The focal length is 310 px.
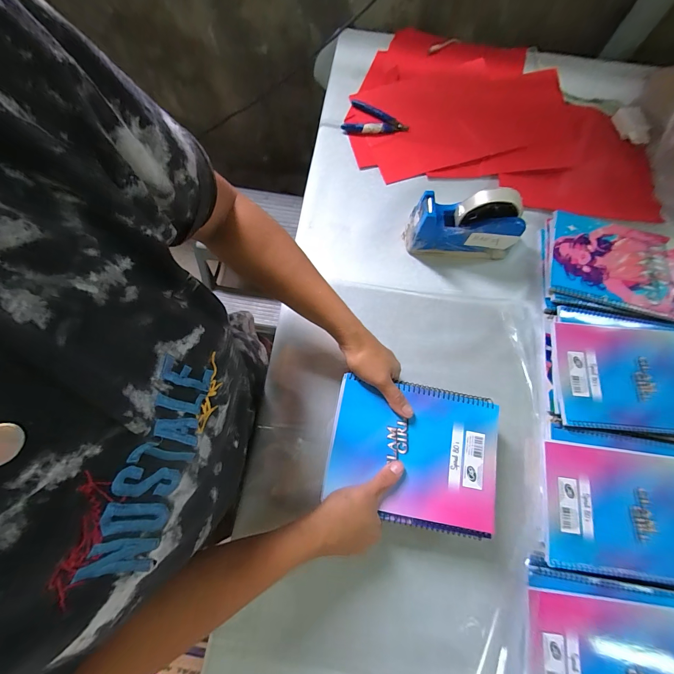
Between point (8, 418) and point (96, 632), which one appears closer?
point (8, 418)

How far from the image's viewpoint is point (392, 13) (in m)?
0.70

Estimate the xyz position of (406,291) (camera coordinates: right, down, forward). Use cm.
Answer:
(11.0, -7.3, 49.8)

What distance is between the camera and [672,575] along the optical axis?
0.38m

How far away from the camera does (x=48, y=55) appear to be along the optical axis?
135 millimetres

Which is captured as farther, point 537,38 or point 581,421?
point 537,38

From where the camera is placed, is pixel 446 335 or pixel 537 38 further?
pixel 537 38

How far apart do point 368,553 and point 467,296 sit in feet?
1.28

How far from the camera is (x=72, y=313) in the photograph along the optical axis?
0.494 ft

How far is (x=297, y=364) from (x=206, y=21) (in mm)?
915

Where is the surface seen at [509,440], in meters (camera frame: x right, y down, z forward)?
(0.241, 0.144, 0.437)

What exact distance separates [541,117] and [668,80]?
0.641 ft

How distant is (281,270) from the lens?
1.115ft

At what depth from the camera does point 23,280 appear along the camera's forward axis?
5.26 inches

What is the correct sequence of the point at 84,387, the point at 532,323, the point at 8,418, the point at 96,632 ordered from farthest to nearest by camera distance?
the point at 532,323 → the point at 96,632 → the point at 84,387 → the point at 8,418

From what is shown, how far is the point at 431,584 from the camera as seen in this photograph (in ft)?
1.29

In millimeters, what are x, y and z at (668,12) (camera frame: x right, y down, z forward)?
(636, -623, 601)

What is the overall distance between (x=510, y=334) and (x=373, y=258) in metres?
0.24

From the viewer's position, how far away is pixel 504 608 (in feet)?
1.24

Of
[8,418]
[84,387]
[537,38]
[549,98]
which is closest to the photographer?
[8,418]

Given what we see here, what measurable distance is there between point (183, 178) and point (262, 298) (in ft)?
3.08

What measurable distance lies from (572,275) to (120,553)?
619 mm

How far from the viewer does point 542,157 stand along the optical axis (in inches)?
21.57
